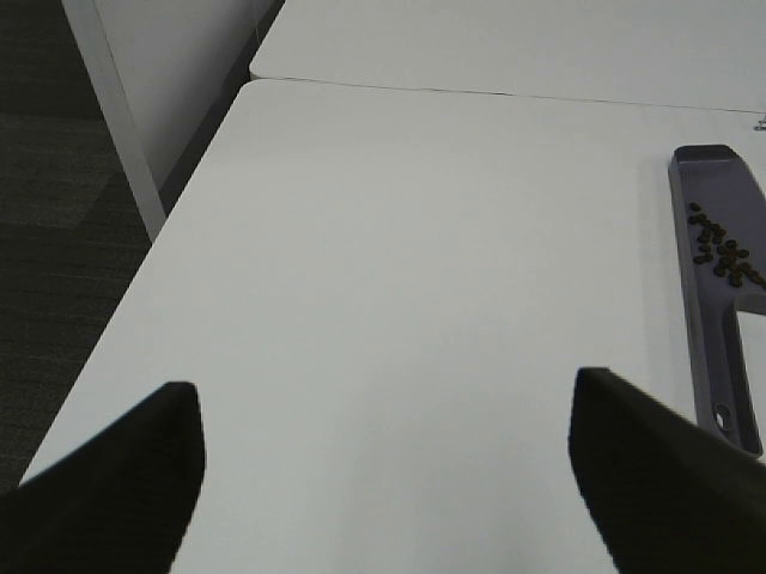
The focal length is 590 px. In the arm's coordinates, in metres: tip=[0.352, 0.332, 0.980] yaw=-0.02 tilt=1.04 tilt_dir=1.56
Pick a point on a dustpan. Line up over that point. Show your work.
Dustpan: at (719, 324)
Spot straight below the gripper: below the image
Error right in the image ~ 0.257 m
Error up in the image ~ 0.190 m
Image right, in the arm's axes = (cos(yaw), sin(yaw)) = (cos(-0.02), sin(-0.02)) = (1.000, -0.020)
Image up, in the arm's axes = (-sin(yaw), cos(yaw)) = (0.020, 1.000)
Move = error right * image right + error up * image up = 0.257 * (1.000, -0.020) + 0.190 * (0.020, 1.000) = (0.261, 0.185) m
Goal = tip + move = (0.352, 0.332) + (0.261, 0.185) = (0.613, 0.517) m
Distance to move = sqrt(0.261**2 + 0.185**2) = 0.320 m
Already lined up (within 0.02 m)? 0.320 >= 0.02, so no
